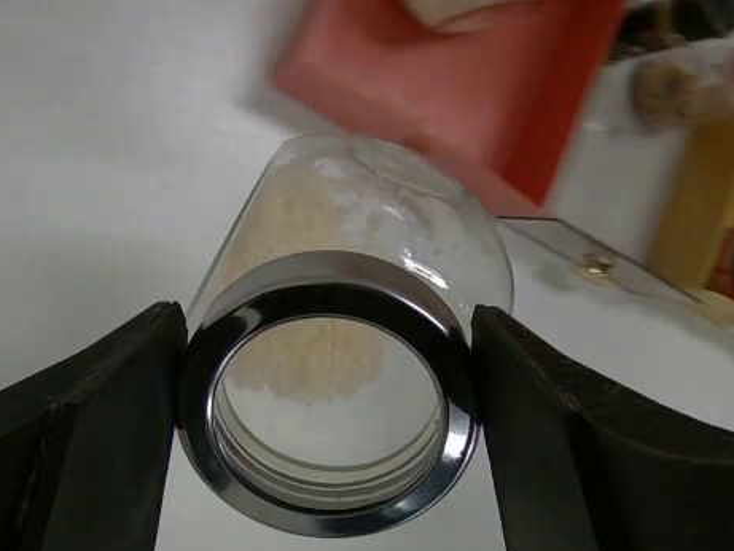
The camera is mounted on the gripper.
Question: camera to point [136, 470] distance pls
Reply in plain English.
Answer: About 111 mm.

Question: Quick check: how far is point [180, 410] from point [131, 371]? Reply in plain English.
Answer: Best guess: 31 mm.

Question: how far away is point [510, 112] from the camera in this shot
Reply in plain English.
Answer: Somewhere near 454 mm.

